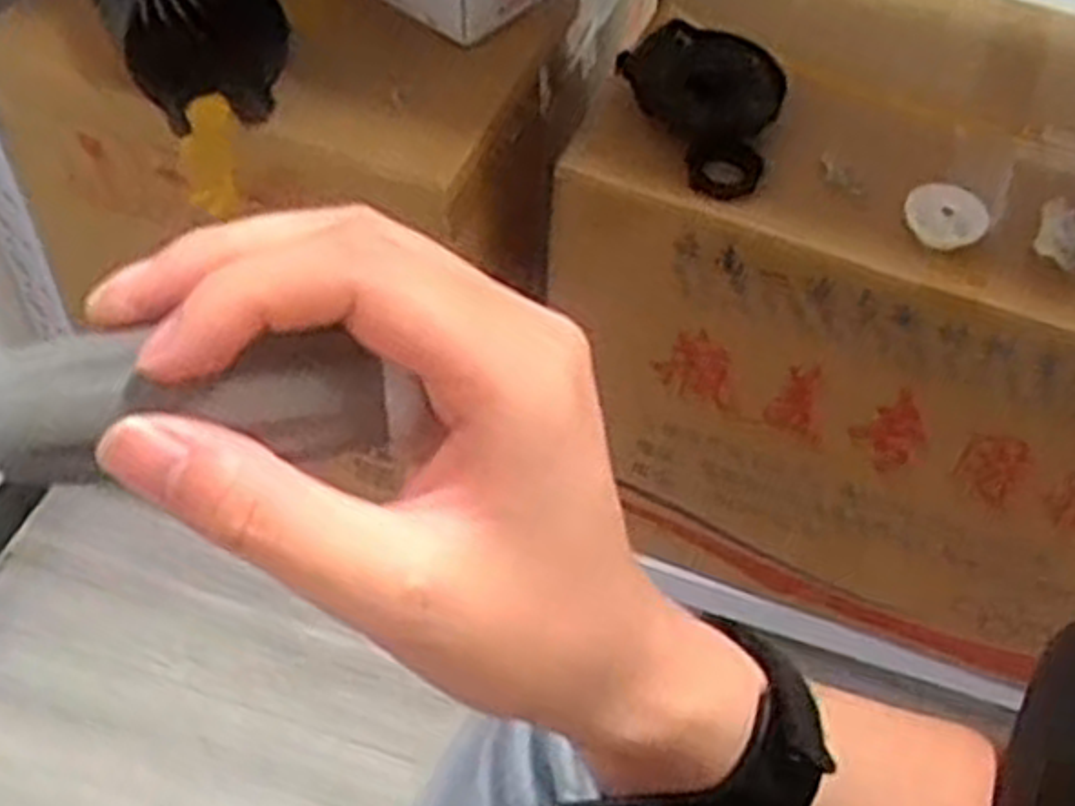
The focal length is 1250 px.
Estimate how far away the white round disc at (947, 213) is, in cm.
90.2
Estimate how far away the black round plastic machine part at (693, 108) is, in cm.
93.3
